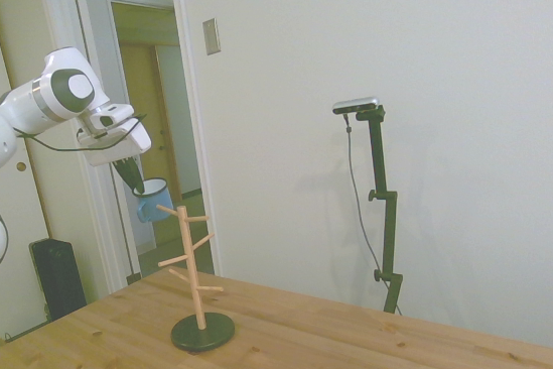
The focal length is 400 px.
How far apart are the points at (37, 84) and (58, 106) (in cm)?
5.8
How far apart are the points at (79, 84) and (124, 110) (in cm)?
10.6
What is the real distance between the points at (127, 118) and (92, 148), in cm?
14.7
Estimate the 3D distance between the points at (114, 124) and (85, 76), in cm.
10.8
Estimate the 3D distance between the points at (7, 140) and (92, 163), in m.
0.376
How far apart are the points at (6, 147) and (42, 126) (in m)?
0.222
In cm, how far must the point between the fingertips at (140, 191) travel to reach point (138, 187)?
2.1
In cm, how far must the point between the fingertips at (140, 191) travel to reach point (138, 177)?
3.7
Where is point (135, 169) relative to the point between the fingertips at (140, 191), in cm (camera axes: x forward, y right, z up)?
-3.1, -0.5, 4.8
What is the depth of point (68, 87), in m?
0.762
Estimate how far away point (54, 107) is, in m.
0.762
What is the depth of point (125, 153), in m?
0.905
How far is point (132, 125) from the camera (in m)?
0.862
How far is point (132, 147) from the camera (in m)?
0.884
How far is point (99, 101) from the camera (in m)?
0.861
